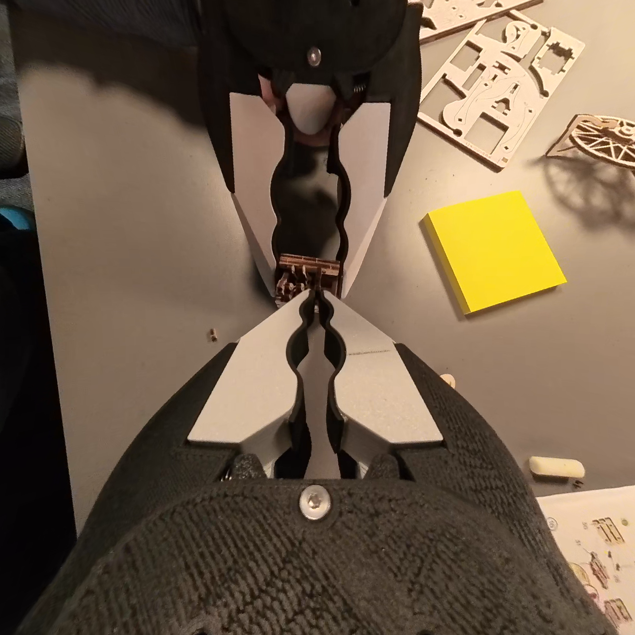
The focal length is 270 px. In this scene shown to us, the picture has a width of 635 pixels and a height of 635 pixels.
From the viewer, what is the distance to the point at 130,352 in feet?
0.538

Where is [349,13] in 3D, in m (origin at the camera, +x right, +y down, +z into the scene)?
(0.013, -0.120, 0.105)

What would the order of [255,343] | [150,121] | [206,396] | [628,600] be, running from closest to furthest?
[206,396], [255,343], [628,600], [150,121]

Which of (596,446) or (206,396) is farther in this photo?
(596,446)

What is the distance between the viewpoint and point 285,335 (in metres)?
0.101

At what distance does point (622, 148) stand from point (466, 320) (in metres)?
0.174

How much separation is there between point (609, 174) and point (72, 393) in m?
0.420

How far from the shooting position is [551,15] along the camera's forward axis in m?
0.255

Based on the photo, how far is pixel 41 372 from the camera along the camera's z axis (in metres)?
0.231

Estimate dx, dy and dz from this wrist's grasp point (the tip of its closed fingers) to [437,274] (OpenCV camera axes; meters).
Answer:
(0.086, -0.017, 0.036)

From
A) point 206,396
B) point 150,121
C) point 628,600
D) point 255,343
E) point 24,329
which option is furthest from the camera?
point 24,329

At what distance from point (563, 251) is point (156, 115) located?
323 mm

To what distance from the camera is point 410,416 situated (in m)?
0.070

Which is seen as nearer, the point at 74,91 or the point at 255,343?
the point at 255,343

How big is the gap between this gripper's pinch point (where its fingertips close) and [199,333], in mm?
80

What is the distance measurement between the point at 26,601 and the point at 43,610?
298mm

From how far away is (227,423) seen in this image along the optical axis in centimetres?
6.9

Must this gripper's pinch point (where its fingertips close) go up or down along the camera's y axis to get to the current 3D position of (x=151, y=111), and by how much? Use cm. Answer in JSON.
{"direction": "up", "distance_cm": 14.2}

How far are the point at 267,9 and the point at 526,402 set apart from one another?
0.800 ft

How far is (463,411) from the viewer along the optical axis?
7.2 cm

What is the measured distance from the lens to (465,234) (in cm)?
19.0

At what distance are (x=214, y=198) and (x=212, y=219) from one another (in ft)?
0.054

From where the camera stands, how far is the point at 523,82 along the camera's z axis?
23.0 centimetres

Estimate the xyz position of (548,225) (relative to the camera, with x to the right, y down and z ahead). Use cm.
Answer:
(17.7, -7.0, 20.4)

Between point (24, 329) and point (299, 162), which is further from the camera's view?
point (24, 329)

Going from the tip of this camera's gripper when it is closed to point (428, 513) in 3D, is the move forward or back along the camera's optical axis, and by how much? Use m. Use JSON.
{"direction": "back", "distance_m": 0.105}

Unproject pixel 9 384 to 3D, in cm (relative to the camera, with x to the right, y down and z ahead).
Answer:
(-24.2, 5.2, 20.9)
